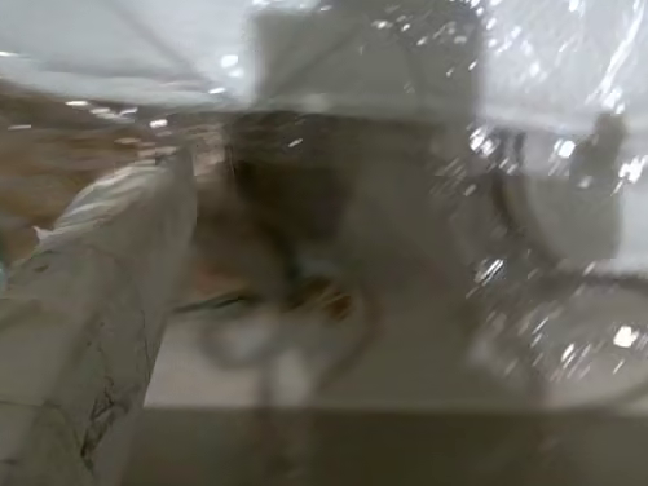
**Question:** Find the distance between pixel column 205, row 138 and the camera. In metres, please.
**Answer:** 0.312

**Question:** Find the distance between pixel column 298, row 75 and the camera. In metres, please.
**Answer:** 0.259

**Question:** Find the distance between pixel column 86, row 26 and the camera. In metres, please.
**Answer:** 0.270

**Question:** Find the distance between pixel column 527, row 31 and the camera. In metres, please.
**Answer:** 0.251

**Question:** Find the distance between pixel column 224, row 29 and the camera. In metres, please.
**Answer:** 0.260

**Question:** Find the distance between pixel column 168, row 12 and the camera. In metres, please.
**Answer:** 0.262

